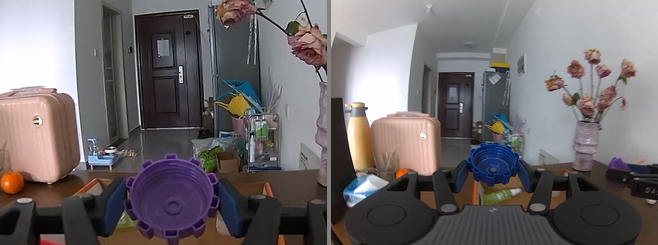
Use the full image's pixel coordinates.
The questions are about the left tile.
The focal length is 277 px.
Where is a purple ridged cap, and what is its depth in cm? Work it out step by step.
Location: (171, 203)
Opposite edges: (126, 186), (215, 211)
Span in the image = sqrt((215 - 126)**2 + (211 - 186)**2) = 92 px
True span ~ 4.6 cm
Distance = focal length * true span / span in the image = 277 * 4.6 / 92 = 13.8 cm
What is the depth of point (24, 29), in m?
2.843
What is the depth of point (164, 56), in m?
4.888
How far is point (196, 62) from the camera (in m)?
4.824
